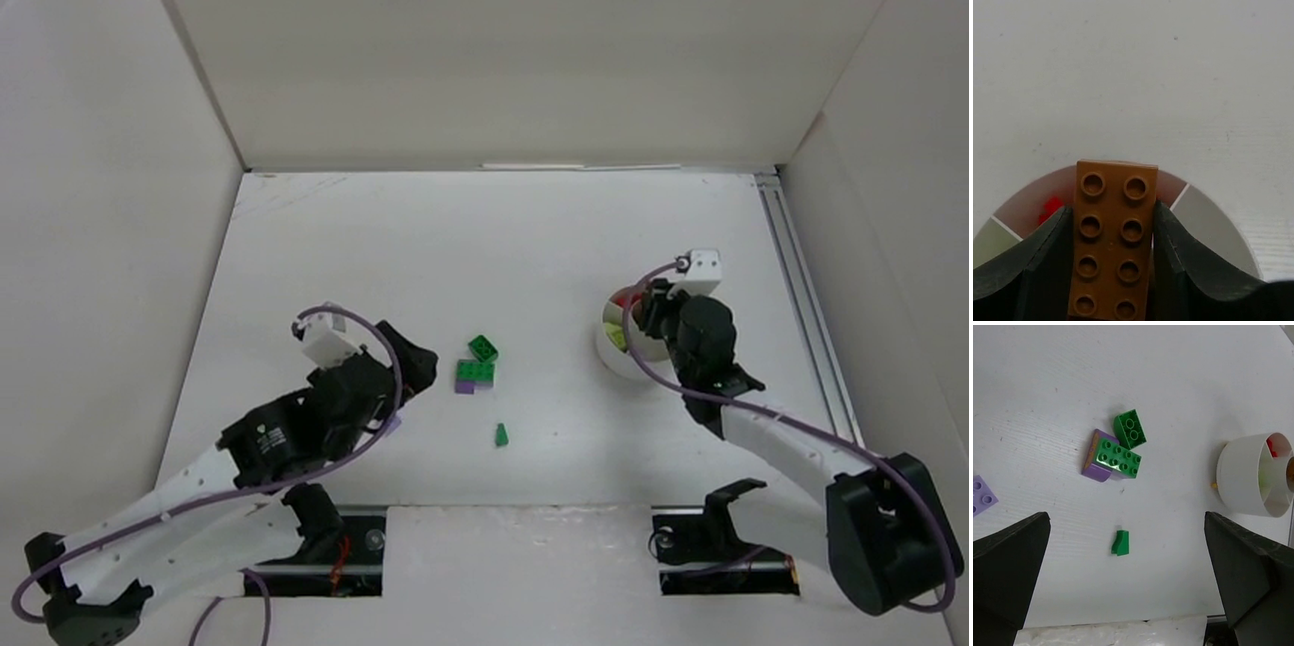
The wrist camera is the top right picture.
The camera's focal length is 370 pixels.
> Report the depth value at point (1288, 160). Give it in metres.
Approx. 0.298 m.
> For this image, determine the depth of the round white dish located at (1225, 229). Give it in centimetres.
Approx. 18.4 cm.
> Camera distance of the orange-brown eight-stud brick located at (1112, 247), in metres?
Approx. 0.141 m.
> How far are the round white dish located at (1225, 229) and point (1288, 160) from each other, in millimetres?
Approx. 142 mm.
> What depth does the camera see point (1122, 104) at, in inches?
Approx. 13.0 in.
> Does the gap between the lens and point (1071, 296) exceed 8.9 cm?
Yes.
